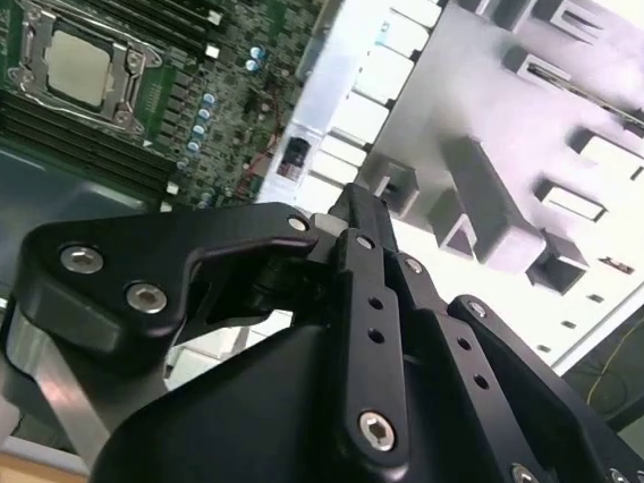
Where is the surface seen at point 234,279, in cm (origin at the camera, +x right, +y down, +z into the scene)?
(-2.1, 0.9, 10.7)

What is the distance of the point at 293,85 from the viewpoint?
0.32 meters

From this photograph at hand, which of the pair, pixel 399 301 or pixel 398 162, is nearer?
pixel 399 301

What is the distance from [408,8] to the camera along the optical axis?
0.31m

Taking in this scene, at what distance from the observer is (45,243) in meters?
0.07

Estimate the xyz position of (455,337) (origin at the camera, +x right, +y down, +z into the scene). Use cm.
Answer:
(2.9, 2.1, 9.6)

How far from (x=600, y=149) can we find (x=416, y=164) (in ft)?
0.46

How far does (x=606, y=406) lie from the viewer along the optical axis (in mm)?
1711

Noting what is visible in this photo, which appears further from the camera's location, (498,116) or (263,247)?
(498,116)

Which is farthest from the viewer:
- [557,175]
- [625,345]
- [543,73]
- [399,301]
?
[625,345]

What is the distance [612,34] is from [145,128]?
13.62 inches

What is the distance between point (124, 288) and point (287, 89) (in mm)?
276

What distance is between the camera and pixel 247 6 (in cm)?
29.7

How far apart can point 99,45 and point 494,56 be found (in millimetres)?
280

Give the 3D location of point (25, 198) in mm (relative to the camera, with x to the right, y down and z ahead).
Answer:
(-239, -34, 362)

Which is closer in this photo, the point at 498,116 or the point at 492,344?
the point at 492,344

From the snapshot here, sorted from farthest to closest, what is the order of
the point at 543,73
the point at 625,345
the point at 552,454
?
the point at 625,345 > the point at 543,73 > the point at 552,454

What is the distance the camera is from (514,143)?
13.73 inches

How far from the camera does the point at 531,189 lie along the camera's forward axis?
369 millimetres

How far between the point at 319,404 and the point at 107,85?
1.076ft

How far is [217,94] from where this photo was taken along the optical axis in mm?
331

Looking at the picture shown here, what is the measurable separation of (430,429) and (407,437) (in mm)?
14

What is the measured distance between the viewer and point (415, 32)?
1.035 ft
